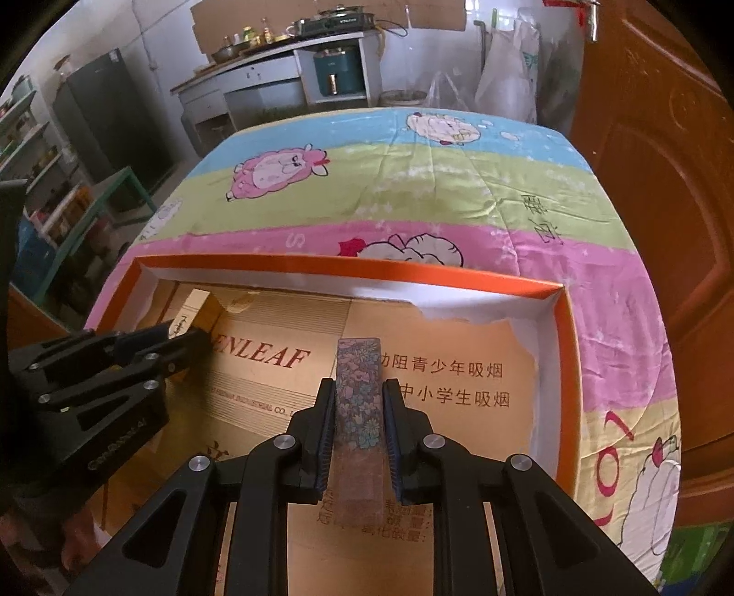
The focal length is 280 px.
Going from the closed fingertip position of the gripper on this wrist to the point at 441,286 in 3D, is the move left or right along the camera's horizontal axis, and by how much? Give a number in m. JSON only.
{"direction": "right", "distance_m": 0.038}

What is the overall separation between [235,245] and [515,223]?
219mm

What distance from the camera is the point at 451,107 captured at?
799 millimetres

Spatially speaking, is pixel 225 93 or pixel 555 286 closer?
pixel 555 286

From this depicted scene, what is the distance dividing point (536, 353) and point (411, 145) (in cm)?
23.7

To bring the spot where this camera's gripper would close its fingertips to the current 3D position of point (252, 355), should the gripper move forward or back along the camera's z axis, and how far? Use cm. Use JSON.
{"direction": "forward", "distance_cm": 2.1}

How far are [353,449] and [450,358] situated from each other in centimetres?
6.6

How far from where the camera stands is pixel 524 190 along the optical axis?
0.203m

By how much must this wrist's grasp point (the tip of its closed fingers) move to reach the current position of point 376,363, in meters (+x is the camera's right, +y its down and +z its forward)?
(0.005, -0.016, -0.010)

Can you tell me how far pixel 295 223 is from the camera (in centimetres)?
20.9

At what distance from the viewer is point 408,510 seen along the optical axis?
99mm

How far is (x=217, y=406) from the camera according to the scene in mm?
135

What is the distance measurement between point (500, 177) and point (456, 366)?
0.623 feet

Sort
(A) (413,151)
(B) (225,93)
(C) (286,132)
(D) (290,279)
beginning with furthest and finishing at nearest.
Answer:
(B) (225,93), (C) (286,132), (A) (413,151), (D) (290,279)

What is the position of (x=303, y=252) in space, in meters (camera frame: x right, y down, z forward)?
(-0.040, -0.043, 0.189)

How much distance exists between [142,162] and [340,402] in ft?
8.986

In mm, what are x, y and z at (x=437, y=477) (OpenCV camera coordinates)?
(21, 45, 67)

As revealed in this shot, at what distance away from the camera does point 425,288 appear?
13.8 centimetres

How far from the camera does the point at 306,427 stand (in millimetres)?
86

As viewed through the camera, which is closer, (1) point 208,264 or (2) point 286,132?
(1) point 208,264

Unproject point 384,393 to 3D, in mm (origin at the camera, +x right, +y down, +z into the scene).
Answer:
(9, 31, 108)

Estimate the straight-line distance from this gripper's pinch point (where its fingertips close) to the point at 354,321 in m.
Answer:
0.041

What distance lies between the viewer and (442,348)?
0.452 ft

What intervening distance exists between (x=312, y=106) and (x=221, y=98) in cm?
55.9

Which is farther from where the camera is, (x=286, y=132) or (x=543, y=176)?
(x=286, y=132)

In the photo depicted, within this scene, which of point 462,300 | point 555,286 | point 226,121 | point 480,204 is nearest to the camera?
point 555,286

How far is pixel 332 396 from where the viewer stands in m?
0.106
